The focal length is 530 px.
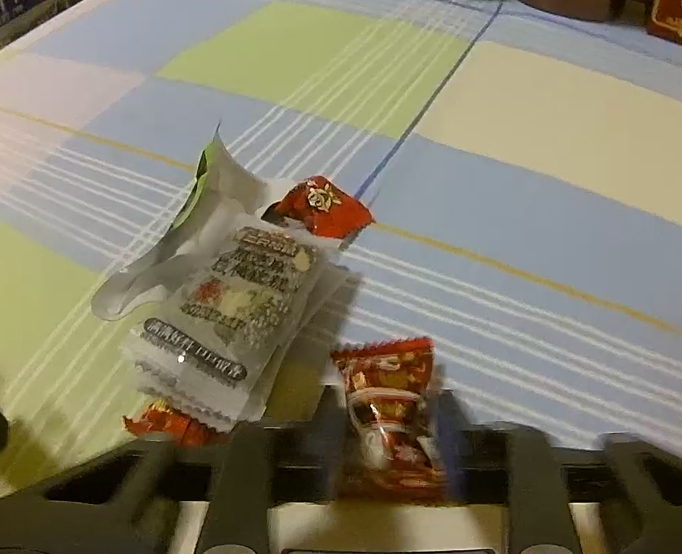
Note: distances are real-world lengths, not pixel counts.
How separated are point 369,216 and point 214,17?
0.883 feet

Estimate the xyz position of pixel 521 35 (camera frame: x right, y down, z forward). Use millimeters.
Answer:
(134, -183, 366)

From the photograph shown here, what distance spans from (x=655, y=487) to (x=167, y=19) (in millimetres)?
452

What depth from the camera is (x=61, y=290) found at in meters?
0.21

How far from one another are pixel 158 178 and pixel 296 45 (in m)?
0.16

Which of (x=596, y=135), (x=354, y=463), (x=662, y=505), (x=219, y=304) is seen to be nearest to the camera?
(x=662, y=505)

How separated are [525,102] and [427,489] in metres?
0.25

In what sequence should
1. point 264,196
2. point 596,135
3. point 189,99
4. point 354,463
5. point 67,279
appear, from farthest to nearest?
point 189,99 → point 596,135 → point 264,196 → point 67,279 → point 354,463

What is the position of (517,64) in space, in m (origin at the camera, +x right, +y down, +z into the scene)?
(0.117, -0.144, 0.333)

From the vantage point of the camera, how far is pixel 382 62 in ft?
1.09

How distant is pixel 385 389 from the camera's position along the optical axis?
0.14 meters

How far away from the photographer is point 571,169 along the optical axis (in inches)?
9.94

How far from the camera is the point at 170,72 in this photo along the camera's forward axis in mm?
330

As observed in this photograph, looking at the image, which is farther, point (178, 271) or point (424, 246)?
point (424, 246)

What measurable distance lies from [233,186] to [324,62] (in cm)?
15.0

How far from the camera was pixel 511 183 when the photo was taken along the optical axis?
24.5 cm

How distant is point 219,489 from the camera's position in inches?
2.92

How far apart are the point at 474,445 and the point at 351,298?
11.1 cm

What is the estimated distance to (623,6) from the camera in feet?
1.39

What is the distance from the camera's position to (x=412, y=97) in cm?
30.1

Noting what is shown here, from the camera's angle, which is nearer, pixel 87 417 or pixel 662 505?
pixel 662 505

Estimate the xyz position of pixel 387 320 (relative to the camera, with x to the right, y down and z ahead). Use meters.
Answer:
(0.017, 0.016, 0.194)

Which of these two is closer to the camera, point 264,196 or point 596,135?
point 264,196
